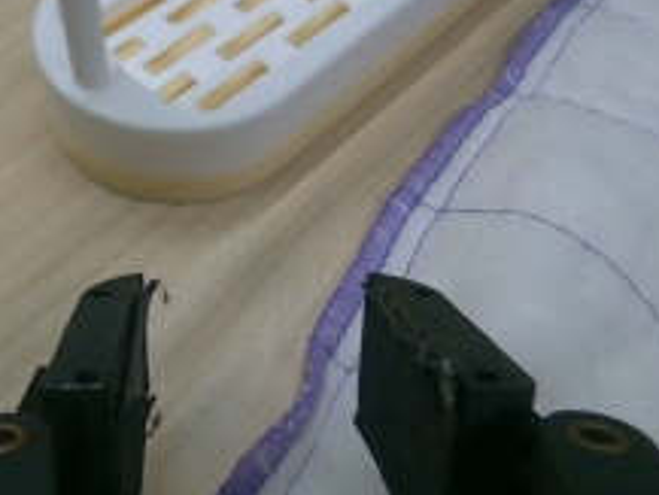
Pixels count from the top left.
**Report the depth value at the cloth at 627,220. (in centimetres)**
It's 16.7 cm away.

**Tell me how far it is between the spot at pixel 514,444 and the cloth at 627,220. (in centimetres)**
The distance is about 10.6 cm.

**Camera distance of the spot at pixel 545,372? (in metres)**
Its depth is about 0.142 m.

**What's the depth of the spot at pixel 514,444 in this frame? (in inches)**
About 3.0 in from the camera.

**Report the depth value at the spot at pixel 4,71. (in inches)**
Depth: 6.5 in.

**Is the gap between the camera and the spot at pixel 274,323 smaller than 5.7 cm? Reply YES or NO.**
NO

